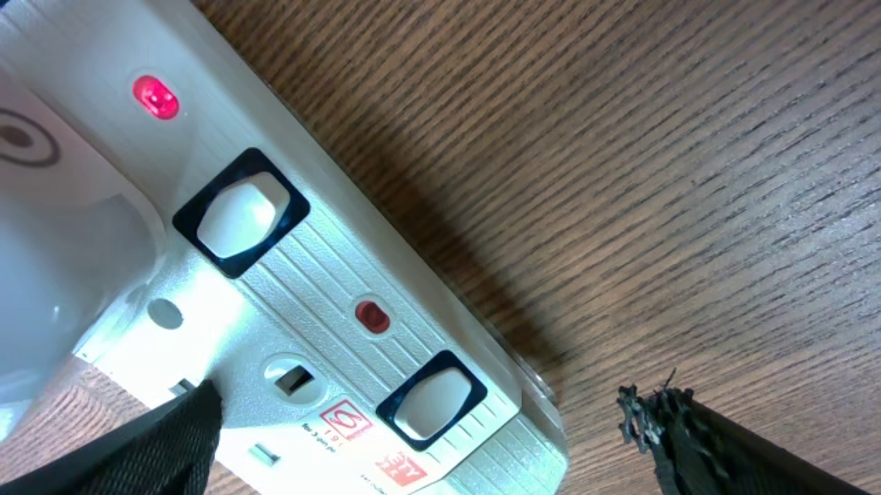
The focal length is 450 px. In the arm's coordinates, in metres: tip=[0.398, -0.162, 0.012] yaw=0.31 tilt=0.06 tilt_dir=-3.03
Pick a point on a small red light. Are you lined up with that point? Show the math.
Small red light: at (154, 95)
Going straight down, the gripper lands at: (435, 410)
Gap right in the picture ≈ -0.047 m
Gap up in the picture ≈ 0.062 m
Picture right, in the arm's axes = (cos(yaw), sin(yaw)) = (cos(0.31), sin(0.31)) = (0.952, 0.305)
Picture up, in the arm's axes = (-sin(yaw), cos(yaw)) = (-0.305, 0.952)
Move = gap right · picture right + gap up · picture up = -0.047 · (0.952, 0.305) + 0.062 · (-0.305, 0.952) = (-0.064, 0.045) m
New position = tip + move = (0.398, -0.162) + (-0.064, 0.045) = (0.334, -0.117) m
Distance to move = √((-0.064)² + 0.045²) = 0.078 m
Lined up (within 0.02 m)? 0.078 ≥ 0.02, so no
